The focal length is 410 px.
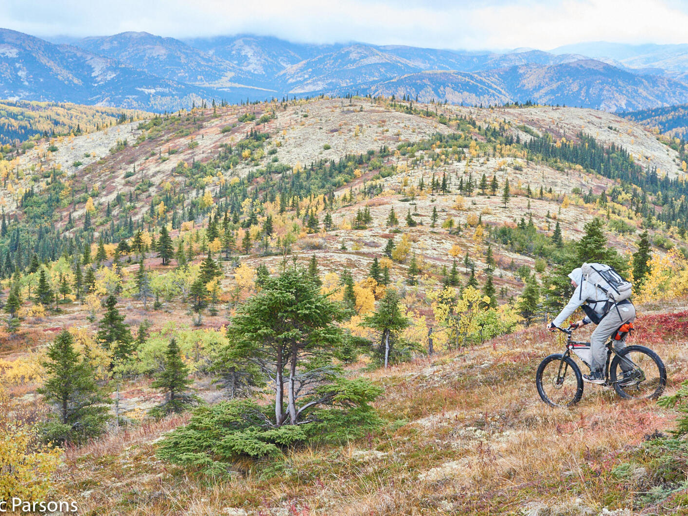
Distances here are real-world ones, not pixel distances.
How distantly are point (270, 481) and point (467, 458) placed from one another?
389cm

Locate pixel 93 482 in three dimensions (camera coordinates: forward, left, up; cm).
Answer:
(1012, 613, -551)

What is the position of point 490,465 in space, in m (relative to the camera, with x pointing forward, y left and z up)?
(6.52, -2.31, -3.28)

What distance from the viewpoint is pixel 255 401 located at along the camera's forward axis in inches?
488

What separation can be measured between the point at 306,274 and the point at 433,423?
5199 millimetres

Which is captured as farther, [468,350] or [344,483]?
[468,350]

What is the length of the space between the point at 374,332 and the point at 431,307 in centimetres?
3677

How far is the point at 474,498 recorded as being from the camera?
18.1 feet

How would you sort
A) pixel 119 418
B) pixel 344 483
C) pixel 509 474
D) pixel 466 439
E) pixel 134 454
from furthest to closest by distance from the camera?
pixel 119 418
pixel 134 454
pixel 466 439
pixel 344 483
pixel 509 474

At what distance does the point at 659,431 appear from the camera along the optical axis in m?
5.94

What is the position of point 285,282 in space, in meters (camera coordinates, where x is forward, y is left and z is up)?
(11.03, 1.55, -0.68)

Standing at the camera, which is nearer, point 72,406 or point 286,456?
point 286,456

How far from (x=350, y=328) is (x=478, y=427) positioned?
4370 cm

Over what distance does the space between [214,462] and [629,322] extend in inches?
357

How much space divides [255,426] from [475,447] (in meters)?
5.64

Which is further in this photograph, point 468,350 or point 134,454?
point 468,350

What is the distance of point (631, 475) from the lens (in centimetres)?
495

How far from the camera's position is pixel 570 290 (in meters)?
32.6

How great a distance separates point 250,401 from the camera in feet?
38.2

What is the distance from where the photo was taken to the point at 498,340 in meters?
21.1

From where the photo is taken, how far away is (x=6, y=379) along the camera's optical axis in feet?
173

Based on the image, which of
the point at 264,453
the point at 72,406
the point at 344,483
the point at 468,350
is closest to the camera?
the point at 344,483

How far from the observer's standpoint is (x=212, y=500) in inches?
300
